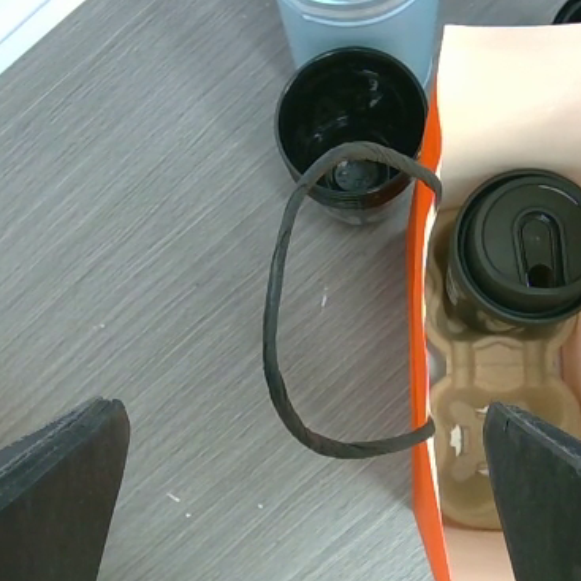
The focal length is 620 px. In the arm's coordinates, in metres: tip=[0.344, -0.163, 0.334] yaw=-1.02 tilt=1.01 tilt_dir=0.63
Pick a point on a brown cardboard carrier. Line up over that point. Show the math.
Brown cardboard carrier: pixel (469, 496)
Spot straight below the gripper: (364, 414)
Offset right in the image ≈ 0.071 m
Offset up in the image ≈ -0.054 m
Image right, in the arm's axes = (cos(yaw), sin(yaw)) = (cos(-1.02), sin(-1.02)) = (0.523, -0.852)
Image up, in the arm's axes = (-sin(yaw), cos(yaw)) = (0.852, 0.523)
Move = offset right × image right + offset up × image up = 0.071 × (0.523, -0.852) + (-0.054) × (0.852, 0.523) = (-0.009, -0.089) m
Goal = tip + move = (0.344, -0.163) + (-0.009, -0.089) = (0.335, -0.252) m
Distance to move = √((-0.009)² + (-0.089)²) = 0.089 m
Already lined up (within 0.02 m)? 0.089 ≥ 0.02, so no
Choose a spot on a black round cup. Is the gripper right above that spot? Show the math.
Black round cup: pixel (352, 111)
Spot straight below the gripper: (364, 414)
Offset right in the image ≈ -0.002 m
Offset up in the image ≈ 0.198 m
Image right, in the arm's axes = (cos(yaw), sin(yaw)) = (cos(-1.02), sin(-1.02)) = (0.523, -0.852)
Image up, in the arm's axes = (-sin(yaw), cos(yaw)) = (0.852, 0.523)
Move = offset right × image right + offset up × image up = -0.002 × (0.523, -0.852) + 0.198 × (0.852, 0.523) = (0.168, 0.105) m
Goal = tip + move = (0.344, -0.163) + (0.168, 0.105) = (0.512, -0.058) m
Distance to move = √(0.168² + 0.105²) = 0.198 m
Lined up (within 0.02 m)? 0.198 ≥ 0.02, so no
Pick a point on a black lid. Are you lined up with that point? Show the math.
Black lid: pixel (535, 246)
Spot straight below the gripper: (364, 414)
Offset right in the image ≈ 0.099 m
Offset up in the image ≈ 0.089 m
Image right, in the arm's axes = (cos(yaw), sin(yaw)) = (cos(-1.02), sin(-1.02)) = (0.523, -0.852)
Image up, in the arm's axes = (-sin(yaw), cos(yaw)) = (0.852, 0.523)
Move = offset right × image right + offset up × image up = 0.099 × (0.523, -0.852) + 0.089 × (0.852, 0.523) = (0.128, -0.038) m
Goal = tip + move = (0.344, -0.163) + (0.128, -0.038) = (0.472, -0.201) m
Distance to move = √(0.128² + (-0.038)²) = 0.134 m
Lined up (within 0.02 m)? 0.134 ≥ 0.02, so no
